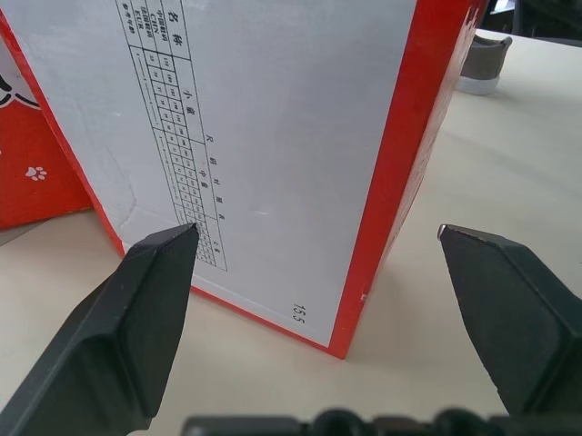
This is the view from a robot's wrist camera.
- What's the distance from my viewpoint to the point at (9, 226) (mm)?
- The point at (9, 226) sits about 248 mm away.
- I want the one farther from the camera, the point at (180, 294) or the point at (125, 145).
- The point at (125, 145), it's more distant.
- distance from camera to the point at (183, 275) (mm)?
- The depth is 90 mm.
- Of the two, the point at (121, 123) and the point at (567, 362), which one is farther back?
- the point at (121, 123)
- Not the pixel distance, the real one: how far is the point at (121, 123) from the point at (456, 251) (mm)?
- roughly 125 mm
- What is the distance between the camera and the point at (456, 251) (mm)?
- 95 mm.
